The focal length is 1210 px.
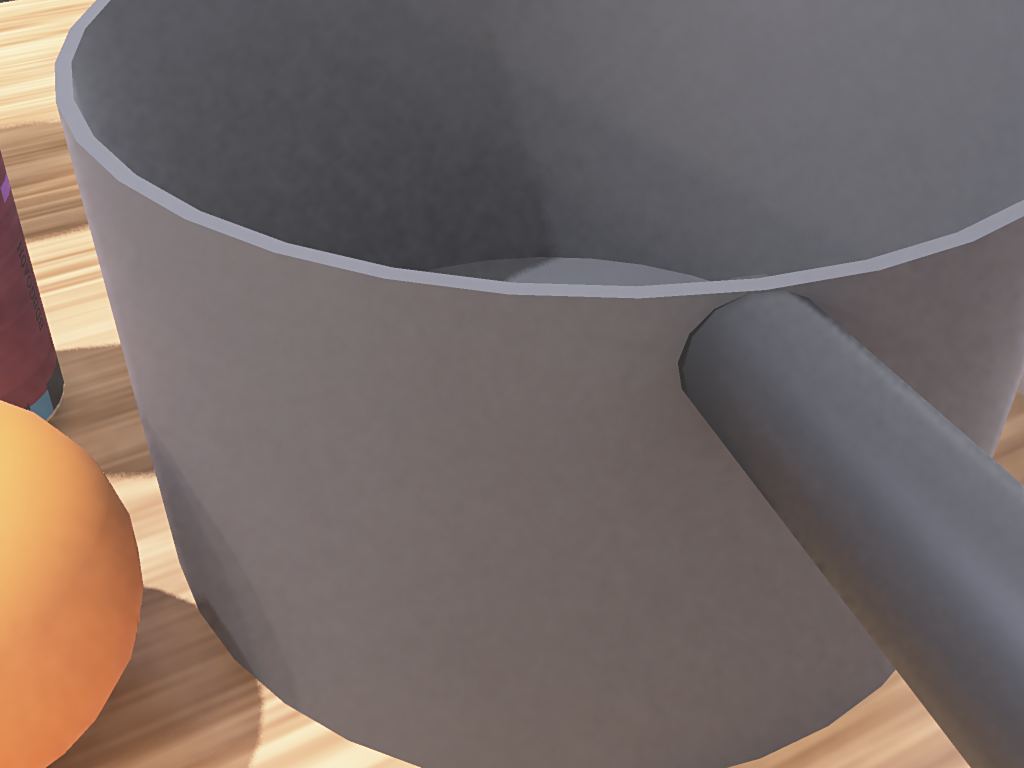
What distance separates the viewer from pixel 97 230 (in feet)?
0.695

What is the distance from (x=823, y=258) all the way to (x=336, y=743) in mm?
190

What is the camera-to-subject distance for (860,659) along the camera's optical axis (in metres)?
0.236

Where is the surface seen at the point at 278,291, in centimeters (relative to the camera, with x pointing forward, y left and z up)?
(17.5, 3.4, 1.3)

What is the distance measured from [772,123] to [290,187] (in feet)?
0.440

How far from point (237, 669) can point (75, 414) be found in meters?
0.105

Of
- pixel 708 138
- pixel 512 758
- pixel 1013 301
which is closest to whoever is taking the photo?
pixel 1013 301

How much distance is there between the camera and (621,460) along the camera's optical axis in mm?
180

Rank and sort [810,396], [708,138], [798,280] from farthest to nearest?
[708,138]
[798,280]
[810,396]

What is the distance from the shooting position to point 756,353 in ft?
0.496

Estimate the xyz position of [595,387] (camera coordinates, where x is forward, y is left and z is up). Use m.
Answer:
(0.171, -0.012, -0.001)

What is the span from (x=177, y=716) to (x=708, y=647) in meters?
0.111

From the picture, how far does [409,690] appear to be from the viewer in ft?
0.730

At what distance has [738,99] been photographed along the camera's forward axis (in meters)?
0.337

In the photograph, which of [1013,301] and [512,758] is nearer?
[1013,301]

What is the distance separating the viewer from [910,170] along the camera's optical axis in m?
0.303

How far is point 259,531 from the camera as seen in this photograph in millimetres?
216

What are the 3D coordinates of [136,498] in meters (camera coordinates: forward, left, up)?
(0.298, 0.093, -0.028)

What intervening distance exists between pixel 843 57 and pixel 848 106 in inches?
0.50

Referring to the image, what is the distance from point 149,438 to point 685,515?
0.388ft

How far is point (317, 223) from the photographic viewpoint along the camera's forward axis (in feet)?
1.126

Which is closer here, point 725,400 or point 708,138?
point 725,400
